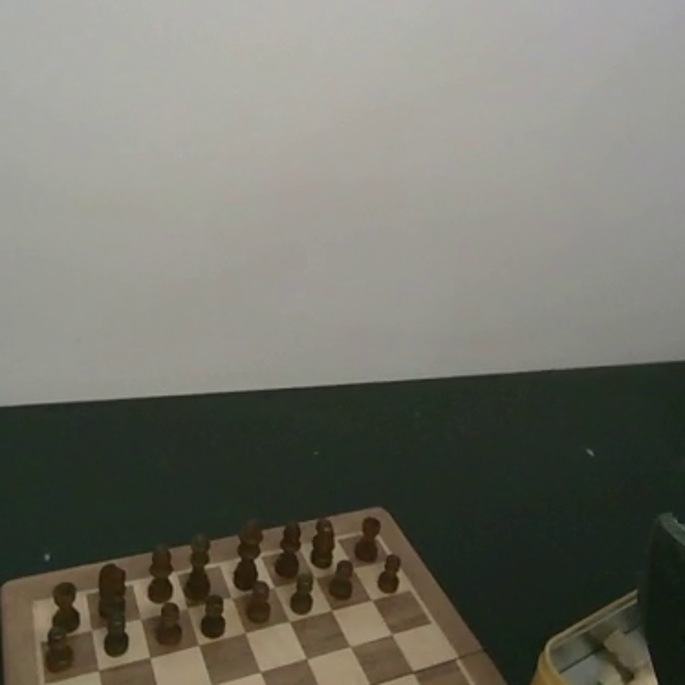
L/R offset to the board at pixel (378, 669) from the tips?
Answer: Right by 0.038 metres
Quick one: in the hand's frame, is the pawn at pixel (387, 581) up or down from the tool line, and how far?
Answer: Down by 0.314 metres
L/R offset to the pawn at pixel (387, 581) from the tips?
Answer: Right by 0.049 metres
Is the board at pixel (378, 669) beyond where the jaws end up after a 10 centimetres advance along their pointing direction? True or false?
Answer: True
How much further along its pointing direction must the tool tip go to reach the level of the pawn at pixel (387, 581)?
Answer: 0.299 metres
